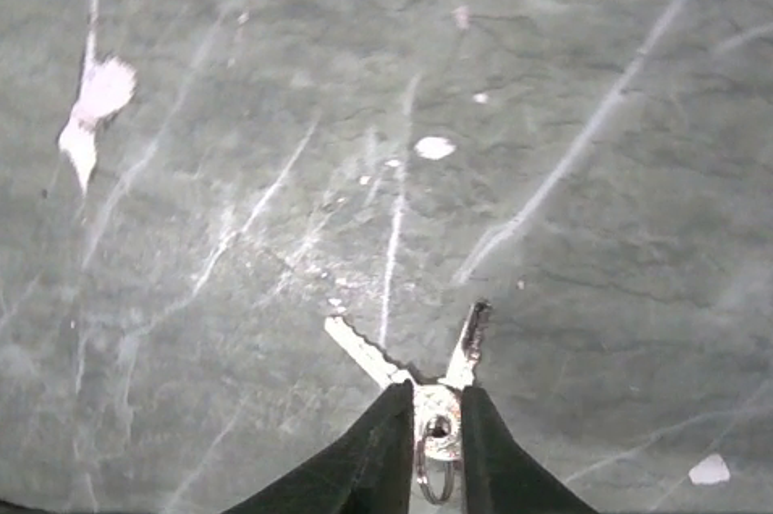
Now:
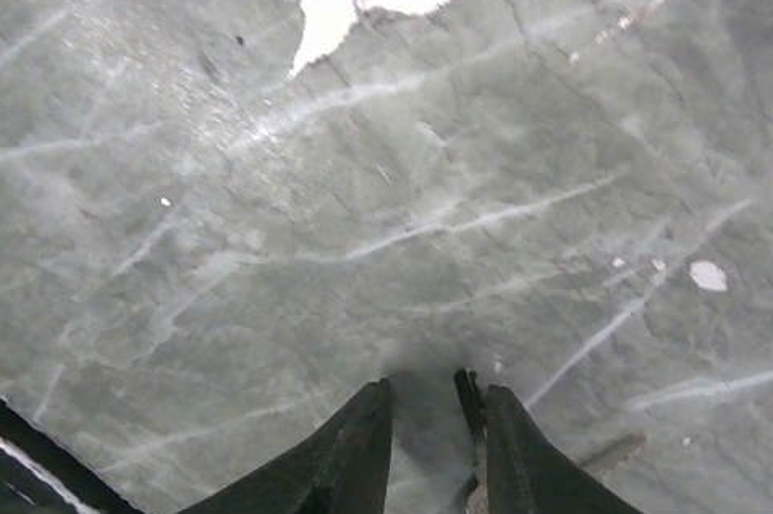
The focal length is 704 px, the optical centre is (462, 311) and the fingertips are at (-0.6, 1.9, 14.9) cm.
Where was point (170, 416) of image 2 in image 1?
[169, 473]
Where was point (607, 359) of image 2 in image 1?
[411, 256]
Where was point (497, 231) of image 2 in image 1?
[270, 213]
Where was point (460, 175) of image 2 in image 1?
[221, 190]
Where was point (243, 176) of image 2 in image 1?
[102, 278]
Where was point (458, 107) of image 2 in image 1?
[189, 146]
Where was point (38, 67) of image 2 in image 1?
out of view
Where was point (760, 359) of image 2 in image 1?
[525, 184]
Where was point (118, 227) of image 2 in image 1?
[59, 358]
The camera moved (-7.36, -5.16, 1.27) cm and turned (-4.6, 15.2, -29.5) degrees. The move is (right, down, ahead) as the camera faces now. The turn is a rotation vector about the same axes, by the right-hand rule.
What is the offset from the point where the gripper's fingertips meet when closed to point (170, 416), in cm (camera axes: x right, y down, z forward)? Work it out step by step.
In image 1: (169, 473)
Lens distortion: small
Corrected for the turn = (169, 473) rotated by (4.6, -15.2, 29.5) degrees = (-110, 195)
Disparity in x = -110 − 170 = -280 px
Pixels from centre = -110 − 462 = -572 px
Depth = (focal length × move right − pixels from centre × move ahead) / disparity = (704 × (-7.36) − (-572) × 1.27) / (-280) = (-5181.44 − (-726.44)) / (-280) = -4455 / (-280) = 15.9 cm
Right of the camera = (x − centre x) × depth / focal length = (170 − 462) × 15.9 / 704 = -6.6 cm
Down from the camera = (y − centre y) × depth / focal length = (416 − 311) × 15.9 / 704 = 2.4 cm
From the fingertips = (right, down, depth) − fingertips = (-6.6, 2.4, 15.9) − (-0.6, 1.9, 14.9) = (-6.0, 0.5, 1.0) cm
Between the fingers? no
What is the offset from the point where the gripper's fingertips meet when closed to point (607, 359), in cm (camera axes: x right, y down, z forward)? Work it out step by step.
In image 1: (411, 256)
Lens distortion: small
Corrected for the turn = (411, 256) rotated by (4.6, -15.2, 29.5) degrees = (274, 128)
Disparity in x = 274 − 607 = -333 px
Pixels from centre = 274 − 462 = -188 px
Depth = (focal length × move right − pixels from centre × move ahead) / disparity = (704 × (-7.36) − (-188) × 1.27) / (-333) = (-5181.44 − (-238.76)) / (-333) = -4942.68 / (-333) = 14.8 cm
Right of the camera = (x − centre x) × depth / focal length = (607 − 462) × 14.8 / 704 = 3.0 cm
Down from the camera = (y − centre y) × depth / focal length = (359 − 311) × 14.8 / 704 = 1.0 cm
From the fingertips = (right, down, depth) − fingertips = (3.0, 1.0, 14.8) − (-0.6, 1.9, 14.9) = (3.6, -0.9, -0.1) cm
Between the fingers? maybe
